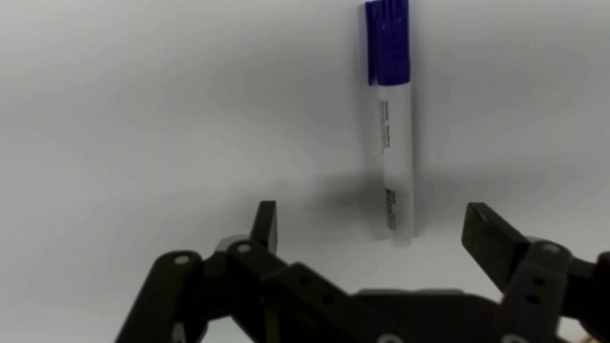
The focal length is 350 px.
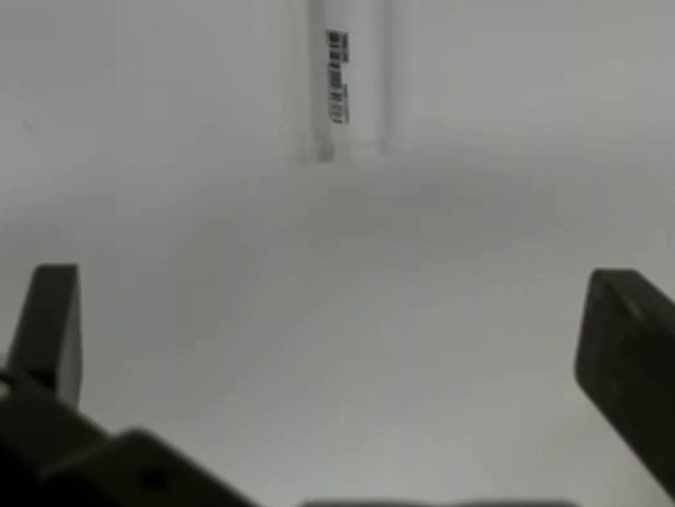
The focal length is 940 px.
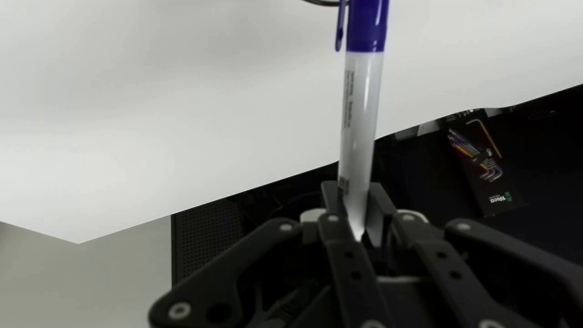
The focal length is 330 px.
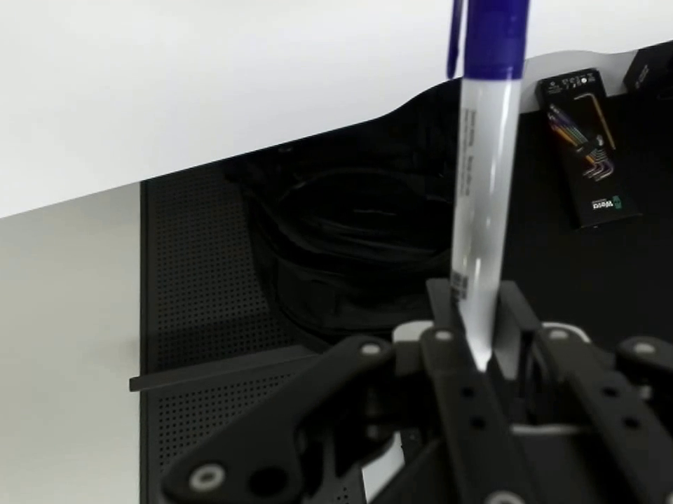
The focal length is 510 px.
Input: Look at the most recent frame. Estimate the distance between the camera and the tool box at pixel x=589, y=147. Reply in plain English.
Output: The tool box at pixel x=589, y=147 is at a depth of 0.780 m.
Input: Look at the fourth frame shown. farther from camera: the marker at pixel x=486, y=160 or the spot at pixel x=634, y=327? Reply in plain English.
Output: Of the pair the marker at pixel x=486, y=160 and the spot at pixel x=634, y=327, the one farther out is the spot at pixel x=634, y=327.
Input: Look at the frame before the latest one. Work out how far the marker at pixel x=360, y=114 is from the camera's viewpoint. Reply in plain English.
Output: In camera coordinates, the marker at pixel x=360, y=114 has a depth of 0.137 m.
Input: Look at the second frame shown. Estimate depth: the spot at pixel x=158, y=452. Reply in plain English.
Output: The depth of the spot at pixel x=158, y=452 is 0.096 m.
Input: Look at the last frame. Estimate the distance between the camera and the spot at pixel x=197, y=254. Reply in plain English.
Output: The distance between the lens and the spot at pixel x=197, y=254 is 0.894 m.
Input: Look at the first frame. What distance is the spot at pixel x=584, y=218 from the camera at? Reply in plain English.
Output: The camera is separated from the spot at pixel x=584, y=218 by 0.208 m.
